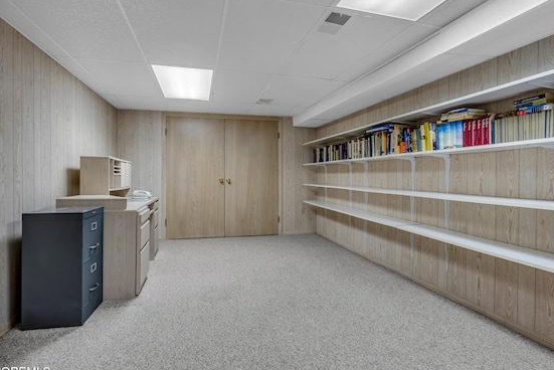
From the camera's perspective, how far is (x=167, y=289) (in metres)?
2.83

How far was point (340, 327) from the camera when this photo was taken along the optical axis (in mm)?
2156

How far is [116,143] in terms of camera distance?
4.64 meters

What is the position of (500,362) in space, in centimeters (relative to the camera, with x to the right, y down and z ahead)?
(136, 108, 178)

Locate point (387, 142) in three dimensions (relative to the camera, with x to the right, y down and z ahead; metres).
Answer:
(1.26, -0.49, 3.25)

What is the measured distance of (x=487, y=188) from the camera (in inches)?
91.9

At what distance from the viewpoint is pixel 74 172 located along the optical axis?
3.15 metres

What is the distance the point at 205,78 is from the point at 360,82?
1787mm

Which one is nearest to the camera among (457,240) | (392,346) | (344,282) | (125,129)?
(392,346)

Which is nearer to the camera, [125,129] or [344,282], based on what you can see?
[344,282]

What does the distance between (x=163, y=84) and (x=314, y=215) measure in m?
3.54

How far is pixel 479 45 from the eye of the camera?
199 cm

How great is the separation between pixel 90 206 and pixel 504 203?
324 cm

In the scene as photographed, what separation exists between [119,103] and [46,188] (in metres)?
2.15

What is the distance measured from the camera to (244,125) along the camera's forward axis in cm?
524

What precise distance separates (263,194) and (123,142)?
2604mm

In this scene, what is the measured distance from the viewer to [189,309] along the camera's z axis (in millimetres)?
2423

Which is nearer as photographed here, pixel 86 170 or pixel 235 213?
pixel 86 170

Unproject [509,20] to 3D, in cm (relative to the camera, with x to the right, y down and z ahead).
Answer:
(136, -97, 166)

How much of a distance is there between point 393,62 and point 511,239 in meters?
1.76

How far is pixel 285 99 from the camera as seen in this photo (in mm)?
4080

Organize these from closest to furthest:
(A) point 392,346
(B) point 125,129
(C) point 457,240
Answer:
(A) point 392,346, (C) point 457,240, (B) point 125,129
